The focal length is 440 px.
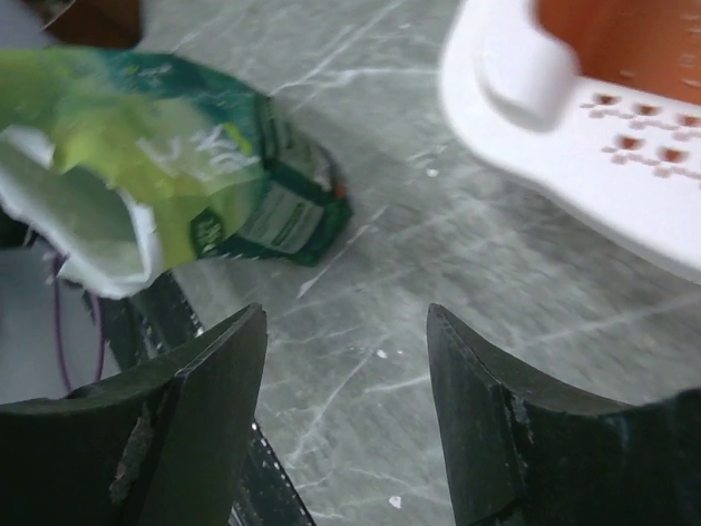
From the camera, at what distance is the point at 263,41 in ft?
1.404

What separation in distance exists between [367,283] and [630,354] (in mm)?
183

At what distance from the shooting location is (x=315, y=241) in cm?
34.7

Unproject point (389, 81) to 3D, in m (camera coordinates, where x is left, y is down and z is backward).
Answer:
(-0.032, -0.147, -0.355)

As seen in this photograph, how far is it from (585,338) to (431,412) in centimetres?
11.5

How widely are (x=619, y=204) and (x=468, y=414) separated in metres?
0.129

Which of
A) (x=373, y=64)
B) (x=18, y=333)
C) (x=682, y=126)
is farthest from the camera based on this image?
(x=18, y=333)

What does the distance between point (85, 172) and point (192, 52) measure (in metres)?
0.337

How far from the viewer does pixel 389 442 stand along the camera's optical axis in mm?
324

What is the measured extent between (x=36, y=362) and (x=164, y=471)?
0.607 meters

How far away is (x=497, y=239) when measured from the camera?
301mm

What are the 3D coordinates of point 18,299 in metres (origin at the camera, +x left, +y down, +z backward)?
(0.443, 0.048, -0.588)

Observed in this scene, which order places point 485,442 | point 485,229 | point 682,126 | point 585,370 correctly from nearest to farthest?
1. point 485,442
2. point 682,126
3. point 585,370
4. point 485,229

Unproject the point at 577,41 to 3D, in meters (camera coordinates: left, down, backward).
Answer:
(-0.143, -0.139, -0.268)

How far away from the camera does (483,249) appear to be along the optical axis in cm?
30.5

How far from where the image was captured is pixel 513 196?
299 millimetres

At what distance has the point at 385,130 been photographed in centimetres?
35.2

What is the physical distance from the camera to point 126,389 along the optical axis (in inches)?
3.08

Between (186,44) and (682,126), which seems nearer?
(682,126)

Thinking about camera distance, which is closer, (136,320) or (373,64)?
(373,64)

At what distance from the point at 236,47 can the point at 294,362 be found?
32.0cm

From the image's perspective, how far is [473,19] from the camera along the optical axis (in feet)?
0.671
